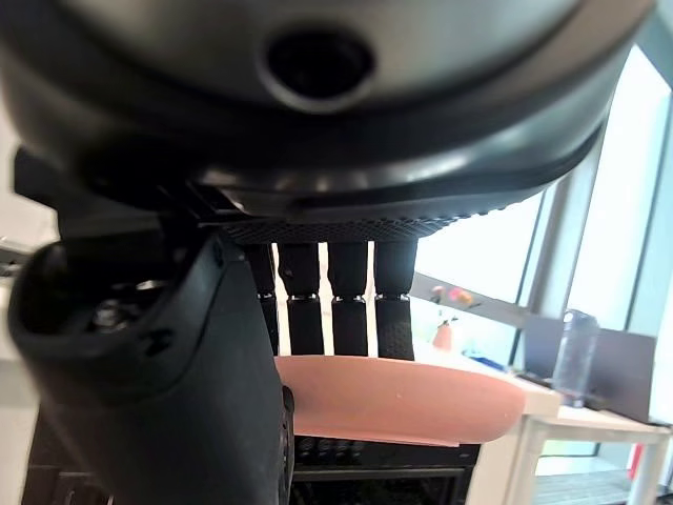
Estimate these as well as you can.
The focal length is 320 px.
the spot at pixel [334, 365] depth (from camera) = 0.107 m
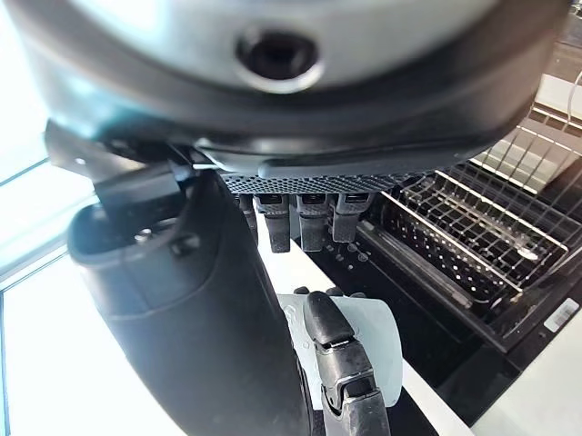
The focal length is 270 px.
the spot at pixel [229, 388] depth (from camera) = 0.070 m
